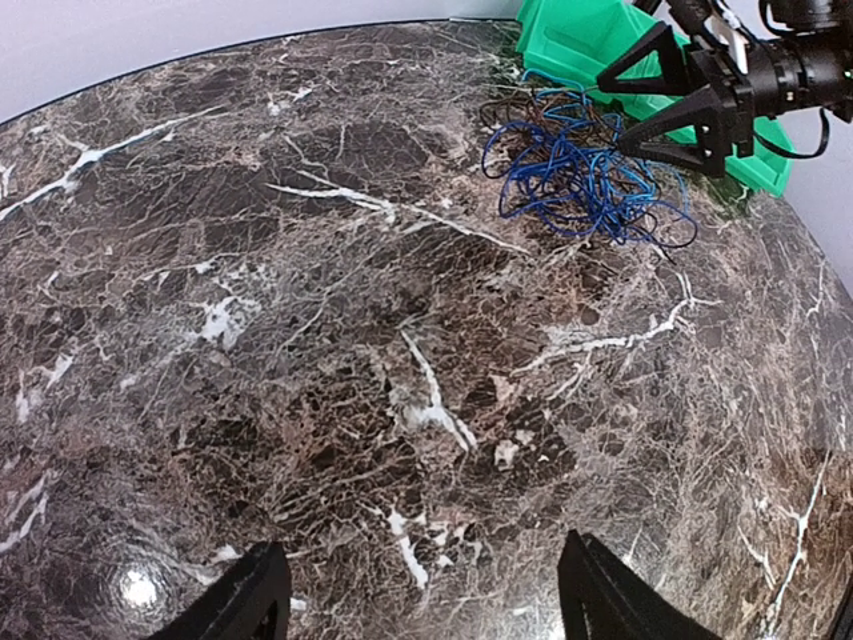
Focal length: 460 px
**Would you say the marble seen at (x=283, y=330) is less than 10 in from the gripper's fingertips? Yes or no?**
Yes

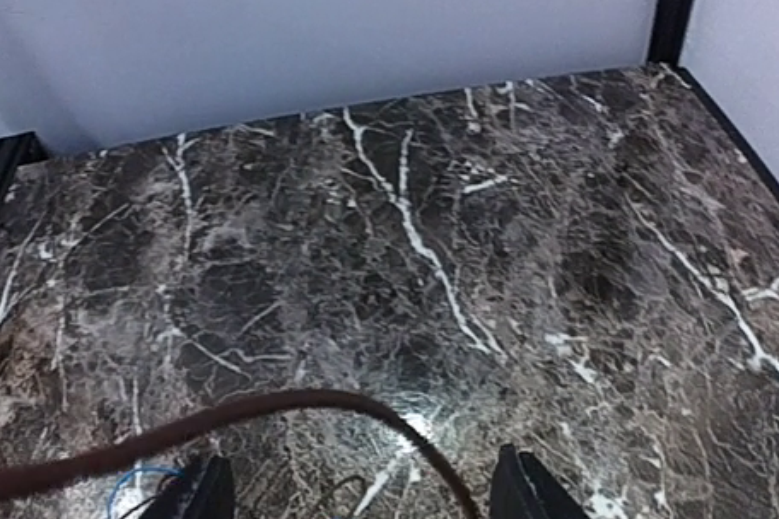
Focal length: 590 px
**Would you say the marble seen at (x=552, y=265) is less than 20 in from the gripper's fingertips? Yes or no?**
Yes

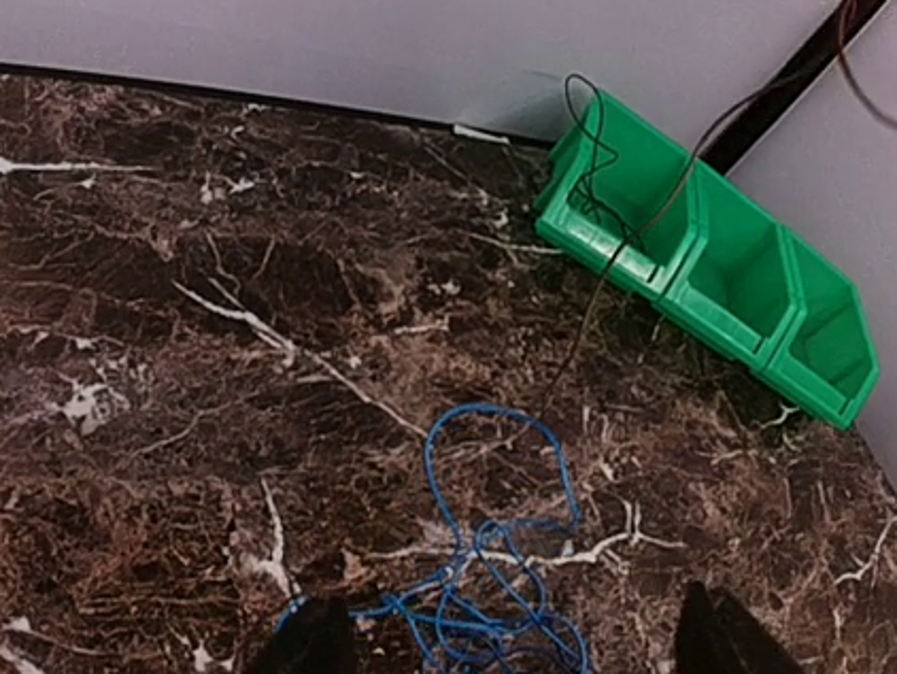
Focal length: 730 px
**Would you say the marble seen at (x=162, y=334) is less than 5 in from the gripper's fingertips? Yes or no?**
No

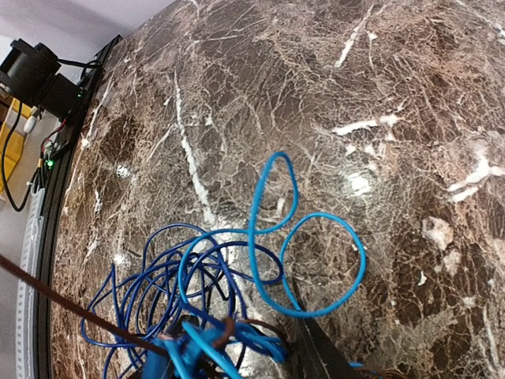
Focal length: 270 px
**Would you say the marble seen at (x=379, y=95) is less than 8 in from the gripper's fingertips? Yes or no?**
Yes

